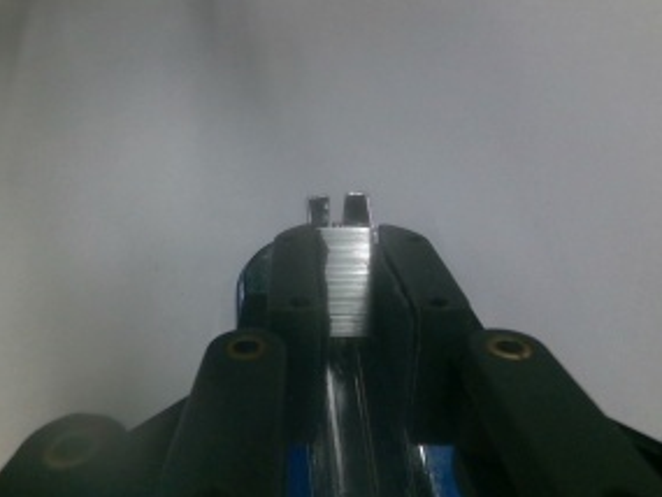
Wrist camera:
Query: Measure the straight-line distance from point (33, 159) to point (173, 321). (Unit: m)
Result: 0.086 metres.
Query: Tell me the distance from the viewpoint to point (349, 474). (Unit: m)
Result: 0.081 metres.
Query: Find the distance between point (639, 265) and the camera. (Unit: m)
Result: 0.158 metres.
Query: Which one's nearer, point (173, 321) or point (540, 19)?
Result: Point (173, 321).
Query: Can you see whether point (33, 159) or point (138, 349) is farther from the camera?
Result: Point (33, 159).
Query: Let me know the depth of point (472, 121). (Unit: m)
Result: 0.186 metres.
